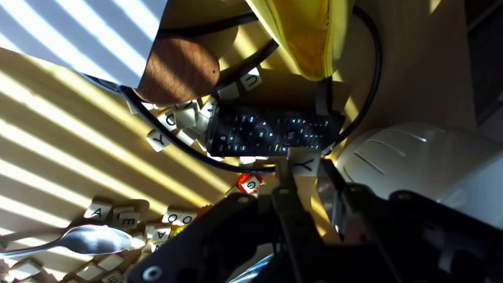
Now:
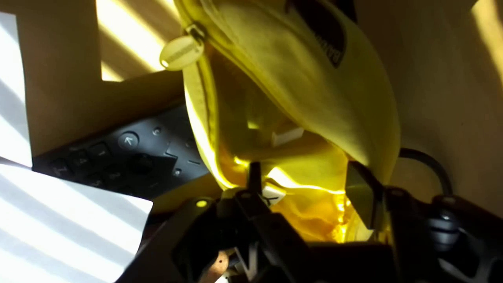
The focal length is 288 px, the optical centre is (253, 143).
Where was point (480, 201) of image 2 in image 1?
[400, 71]
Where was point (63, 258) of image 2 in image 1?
[96, 37]
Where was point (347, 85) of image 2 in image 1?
out of view
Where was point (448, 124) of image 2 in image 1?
out of view
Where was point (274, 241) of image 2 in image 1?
on the gripper
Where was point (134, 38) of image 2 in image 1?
out of view
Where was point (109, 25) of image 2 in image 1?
out of view
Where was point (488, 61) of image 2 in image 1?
out of view
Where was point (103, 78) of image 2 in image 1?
out of view
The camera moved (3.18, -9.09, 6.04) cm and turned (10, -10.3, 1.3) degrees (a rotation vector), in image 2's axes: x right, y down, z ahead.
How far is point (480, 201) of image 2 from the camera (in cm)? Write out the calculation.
Match in image 1: (400, 71)
Lens distortion: small
With the camera's turn undone = (400, 71) rotated by (-10, 10.3, -1.3) degrees = (465, 113)
Parallax in y = 113 - 201 = -88 px
Pixels from centre = 113 - 143 = -30 px
Depth = (focal length × move down - pixels from centre × move ahead) / parallax = (288 × (-9.09) - (-30) × 6.04) / (-88) = (-2617.92 - (-181.2)) / (-88) = -2436.72 / (-88) = 27.7 cm
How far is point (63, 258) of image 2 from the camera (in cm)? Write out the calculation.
Match in image 1: (96, 37)
Lens distortion: small
With the camera's turn undone = (96, 37) rotated by (-10, 10.3, -1.3) degrees = (161, 99)
Parallax in y = 99 - 258 = -159 px
Pixels from centre = 99 - 143 = -44 px
Depth = (focal length × move down - pixels from centre × move ahead) / parallax = (288 × (-9.09) - (-44) × 6.04) / (-159) = (-2617.92 - (-265.76)) / (-159) = -2352.16 / (-159) = 14.8 cm
